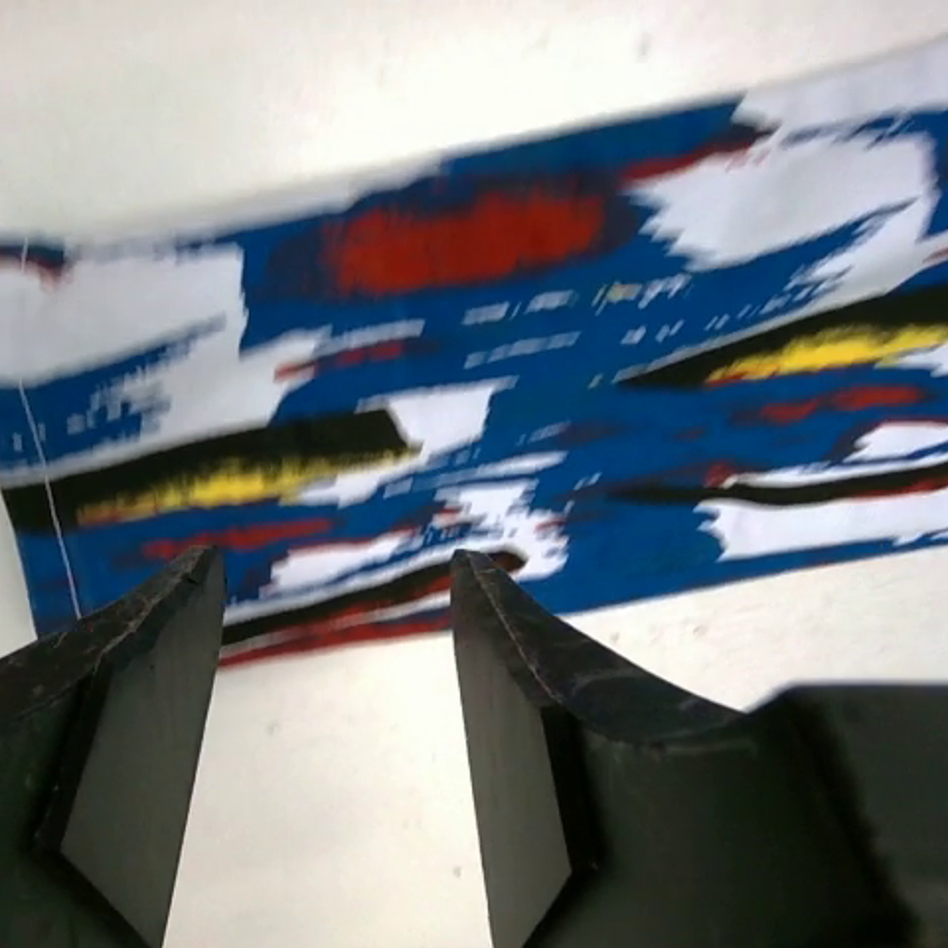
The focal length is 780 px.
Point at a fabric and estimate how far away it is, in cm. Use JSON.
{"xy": [690, 346], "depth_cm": 26.4}
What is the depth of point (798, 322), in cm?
26.5
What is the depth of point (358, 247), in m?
0.249
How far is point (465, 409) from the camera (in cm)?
26.5
